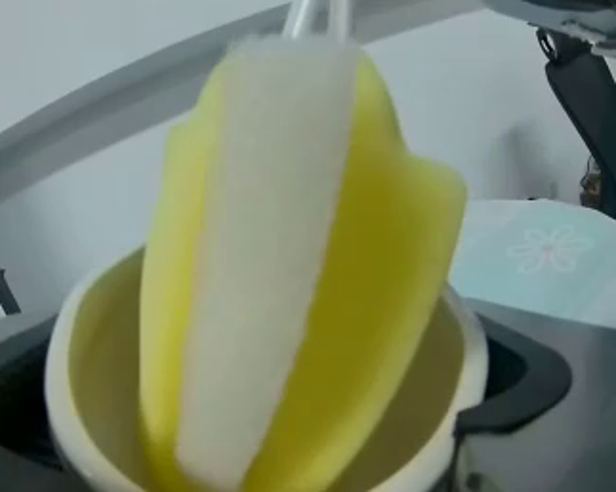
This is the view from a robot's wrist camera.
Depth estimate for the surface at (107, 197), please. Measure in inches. roughly 34.1 inches
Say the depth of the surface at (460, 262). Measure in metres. roughly 0.621 metres
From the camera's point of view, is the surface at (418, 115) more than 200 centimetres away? no
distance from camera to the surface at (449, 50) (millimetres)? roughly 1051 millimetres
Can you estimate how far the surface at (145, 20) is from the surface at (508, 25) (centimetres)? roughly 175.1 centimetres
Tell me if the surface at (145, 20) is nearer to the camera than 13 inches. no
